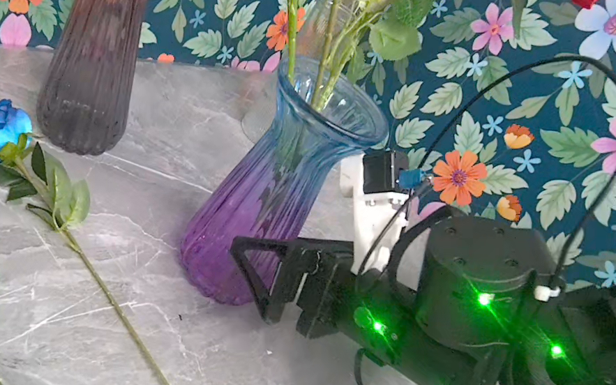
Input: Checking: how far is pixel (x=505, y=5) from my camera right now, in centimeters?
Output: 82.8 cm
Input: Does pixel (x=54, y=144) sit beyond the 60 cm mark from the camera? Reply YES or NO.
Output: NO
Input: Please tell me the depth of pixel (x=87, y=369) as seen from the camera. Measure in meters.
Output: 0.342 m
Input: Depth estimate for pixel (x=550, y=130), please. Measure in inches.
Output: 31.6 in
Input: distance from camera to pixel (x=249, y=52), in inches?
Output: 35.8 in
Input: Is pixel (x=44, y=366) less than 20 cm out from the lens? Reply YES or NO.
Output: NO
